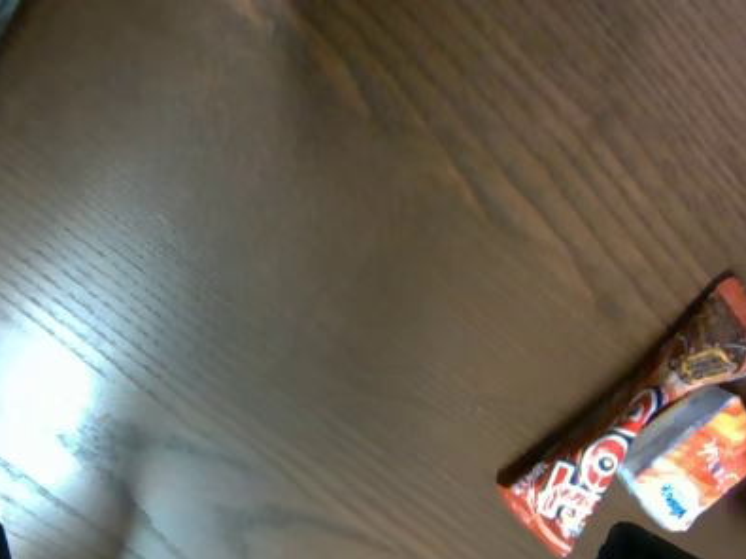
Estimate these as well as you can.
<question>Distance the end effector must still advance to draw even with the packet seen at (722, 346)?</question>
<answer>0.217 meters or so.</answer>
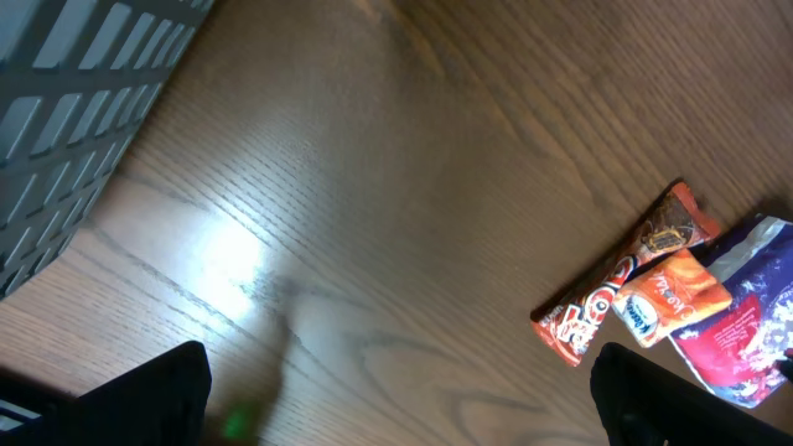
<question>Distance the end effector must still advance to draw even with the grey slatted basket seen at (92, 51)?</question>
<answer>0.077 meters or so.</answer>
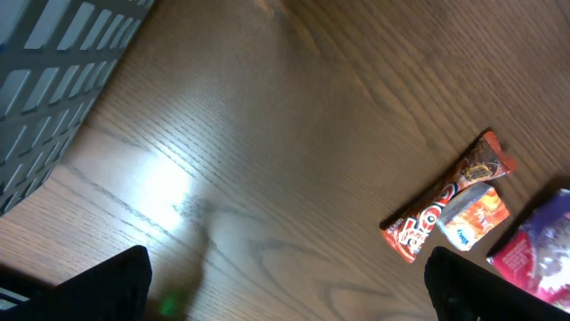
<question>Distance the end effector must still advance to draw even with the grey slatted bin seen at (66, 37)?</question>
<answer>0.092 meters or so.</answer>
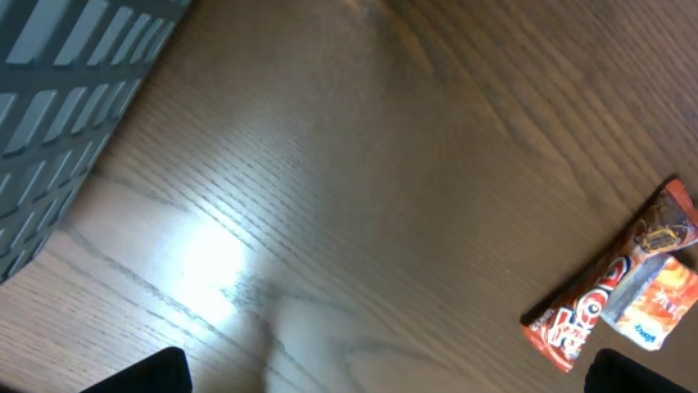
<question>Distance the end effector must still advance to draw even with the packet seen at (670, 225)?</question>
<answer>0.220 meters or so.</answer>
